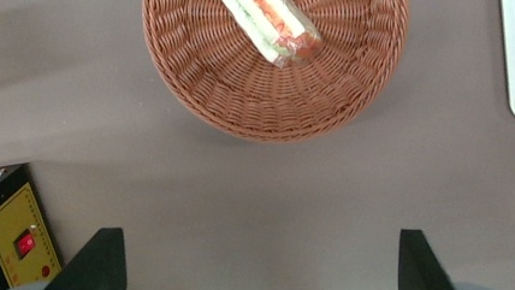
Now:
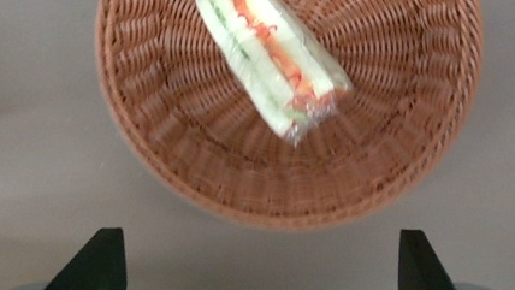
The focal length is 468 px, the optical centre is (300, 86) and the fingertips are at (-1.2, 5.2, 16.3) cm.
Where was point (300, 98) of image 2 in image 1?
[283, 38]
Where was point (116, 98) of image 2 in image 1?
[156, 48]
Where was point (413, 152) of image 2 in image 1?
[365, 84]
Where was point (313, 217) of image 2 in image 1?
[296, 132]
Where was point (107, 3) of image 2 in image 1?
out of view
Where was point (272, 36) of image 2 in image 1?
[265, 0]
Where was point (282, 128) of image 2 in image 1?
[272, 57]
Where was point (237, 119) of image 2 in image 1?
[240, 66]
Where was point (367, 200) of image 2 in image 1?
[334, 119]
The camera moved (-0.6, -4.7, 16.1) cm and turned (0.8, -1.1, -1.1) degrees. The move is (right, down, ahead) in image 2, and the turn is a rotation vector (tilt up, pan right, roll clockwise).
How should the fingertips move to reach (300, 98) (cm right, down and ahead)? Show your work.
In image 1: (283, 38)
Lens distortion: small
Corrected for the turn = (283, 38) rotated by (-0.8, 1.1, 1.1) degrees = (293, 44)
Shift in y = 44 - 98 = -54 px
Pixels from centre = 44 - 86 = -42 px
Depth = (focal length × move down - pixels from centre × move ahead) / shift = (468 × (-4.7) - (-42) × 16.1) / (-54) = (-2199.6 - (-676.2)) / (-54) = -1523.4 / (-54) = 28.2 cm
Right of the camera = (x - centre x) × depth / focal length = (300 - 300) × 28.2 / 468 = 0.0 cm
Down from the camera = (y - centre y) × depth / focal length = (98 - 86) × 28.2 / 468 = 0.7 cm
Offset = (right, down, depth) - fingertips = (0.0, 0.7, 28.2) - (-1.2, 5.2, 16.3) = (1.2, -4.5, 11.9) cm
Would the fingertips close on that exact spot? no
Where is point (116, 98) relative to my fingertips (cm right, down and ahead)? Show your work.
In image 1: (156, 48)
Lens distortion: small
Corrected for the turn = (156, 48) rotated by (-0.8, 1.1, 1.1) degrees = (167, 52)
Shift in x = 167 - 116 = 51 px
Pixels from centre = 167 - 300 = -133 px
Depth = (focal length × move right - pixels from centre × move ahead) / shift = (468 × (-0.6) - (-133) × 16.1) / 51 = (-280.8 - (-2141.3)) / 51 = 1860.5 / 51 = 36.5 cm
Right of the camera ≈ -14.5 cm
Down from the camera ≈ 0.9 cm
Offset = (right, down, depth) - fingertips = (-14.5, 0.9, 36.5) - (-1.2, 5.2, 16.3) = (-13.3, -4.3, 20.2) cm
Would the fingertips close on that exact spot? no
